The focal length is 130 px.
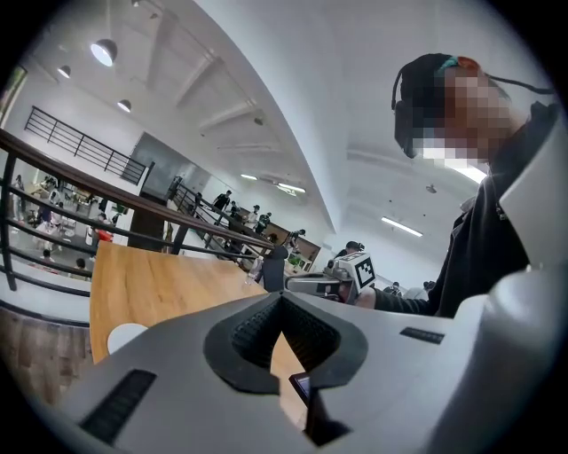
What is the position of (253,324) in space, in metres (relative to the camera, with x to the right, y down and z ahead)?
(-0.018, 0.057, 0.070)

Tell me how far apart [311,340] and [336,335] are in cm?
2.7

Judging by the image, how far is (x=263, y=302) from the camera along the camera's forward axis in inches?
3.45

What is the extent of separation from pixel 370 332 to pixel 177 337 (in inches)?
3.74

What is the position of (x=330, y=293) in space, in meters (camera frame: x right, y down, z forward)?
(0.094, 0.127, 0.247)

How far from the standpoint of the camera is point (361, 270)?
24.8 centimetres

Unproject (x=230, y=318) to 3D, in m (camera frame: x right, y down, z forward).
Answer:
(-0.030, 0.050, 0.065)

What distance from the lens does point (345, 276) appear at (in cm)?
25.3

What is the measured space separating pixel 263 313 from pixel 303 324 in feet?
0.091

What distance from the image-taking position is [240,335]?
0.061m

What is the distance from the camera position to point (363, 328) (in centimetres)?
5.4

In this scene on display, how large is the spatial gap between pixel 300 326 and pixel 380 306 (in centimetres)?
29.8

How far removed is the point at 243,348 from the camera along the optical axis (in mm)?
61

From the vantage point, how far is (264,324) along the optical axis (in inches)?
3.12

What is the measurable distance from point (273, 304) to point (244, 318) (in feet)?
0.097

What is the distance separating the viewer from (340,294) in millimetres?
252

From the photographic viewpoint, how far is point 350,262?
0.826 ft
